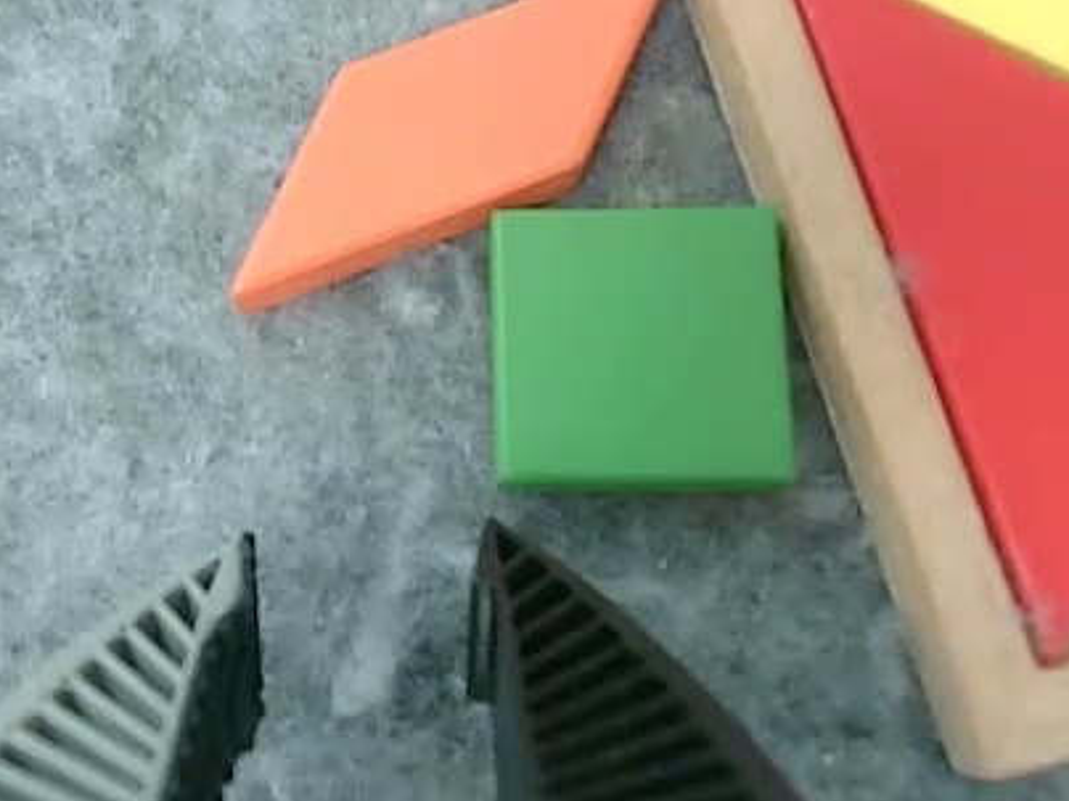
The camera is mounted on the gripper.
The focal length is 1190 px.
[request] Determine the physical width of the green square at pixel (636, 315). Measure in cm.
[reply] roughly 3.4cm
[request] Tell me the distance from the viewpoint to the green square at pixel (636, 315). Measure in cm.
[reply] roughly 14.4cm
